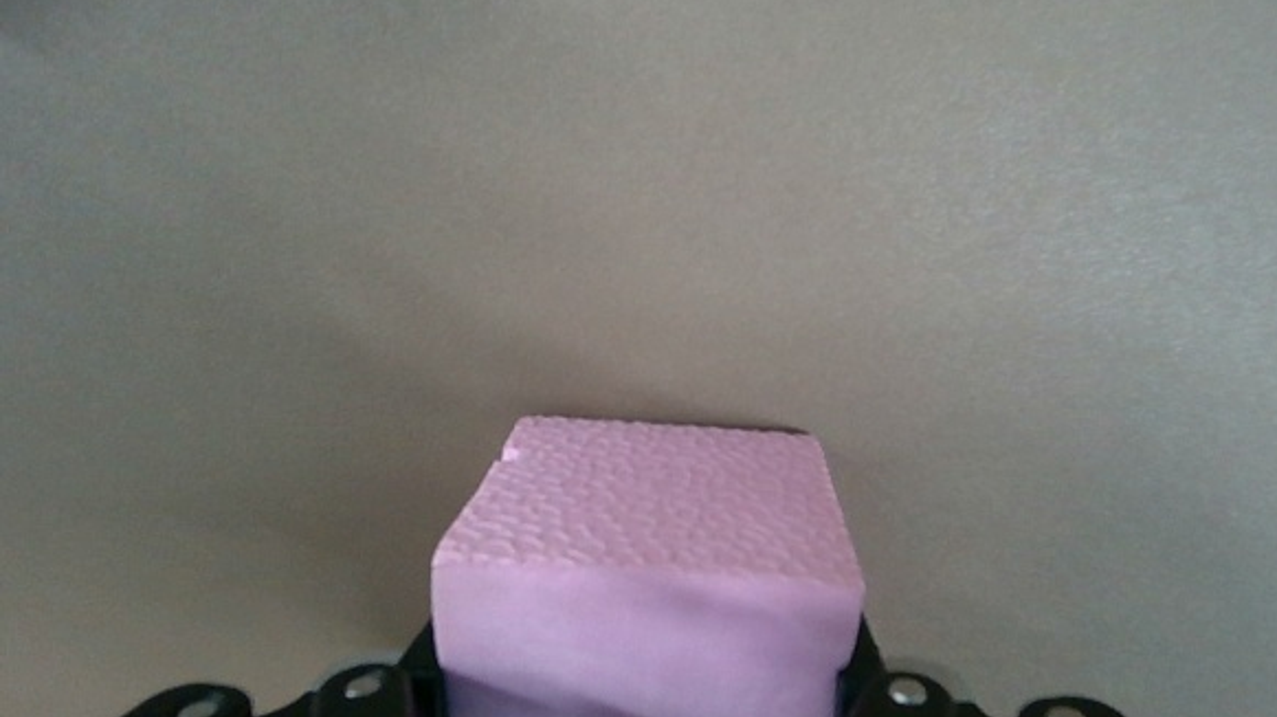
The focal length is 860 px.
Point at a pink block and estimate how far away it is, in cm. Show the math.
Location: (651, 579)
Opposite edges: (436, 622), (858, 622)
Size in the image = 858 − 436 = 422 px
Physical size ≈ 6.0 cm
Distance from the camera = focal length × physical size / size in the image = 860 × 6.0 / 422 = 12.2 cm
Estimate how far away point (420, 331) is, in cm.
16.7
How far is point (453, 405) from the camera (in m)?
0.170
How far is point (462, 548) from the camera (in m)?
0.120
